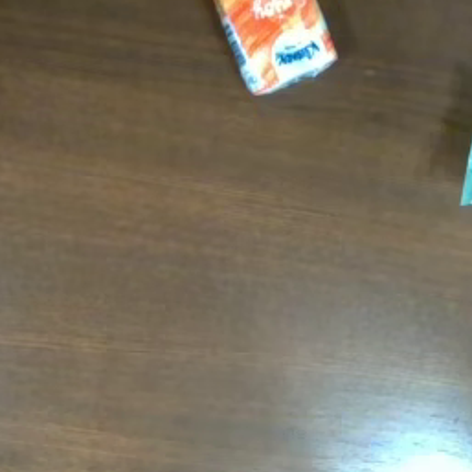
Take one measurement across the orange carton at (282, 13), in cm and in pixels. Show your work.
Actual size ≈ 5.4 cm
Edges: (226, 34), (314, 2)
Size in the image = √((314 - 226)² + (34 - 2)²) = 94 px
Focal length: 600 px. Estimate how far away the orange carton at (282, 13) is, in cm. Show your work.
Distance from the camera = focal length · actual size / size in the image = 600 · 5.4 / 94 = 34.5 cm
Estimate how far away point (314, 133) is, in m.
0.383
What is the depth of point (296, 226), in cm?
39.0
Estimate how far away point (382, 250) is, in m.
0.401
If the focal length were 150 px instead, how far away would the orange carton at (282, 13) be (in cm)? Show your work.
Distance from the camera = focal length · actual size / size in the image = 150 · 5.4 / 94 = 8.6 cm
